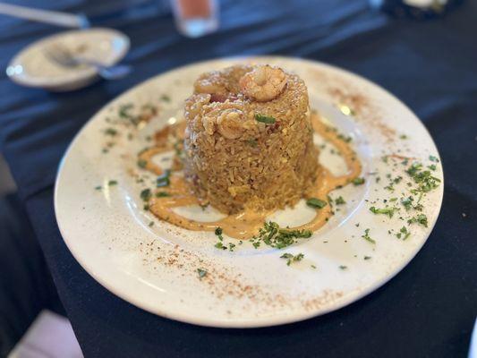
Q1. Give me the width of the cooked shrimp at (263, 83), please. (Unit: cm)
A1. 3.6 cm, roughly.

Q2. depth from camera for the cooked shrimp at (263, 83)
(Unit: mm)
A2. 501 mm from the camera.

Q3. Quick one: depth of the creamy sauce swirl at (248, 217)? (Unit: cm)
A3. 52.5 cm from the camera.

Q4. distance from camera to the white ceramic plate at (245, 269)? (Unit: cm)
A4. Looks like 45.6 cm.

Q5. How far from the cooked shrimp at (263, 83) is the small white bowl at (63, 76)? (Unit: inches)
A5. Roughly 10.4 in in a straight line.

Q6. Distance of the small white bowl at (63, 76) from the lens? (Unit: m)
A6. Estimated at 0.671 m.

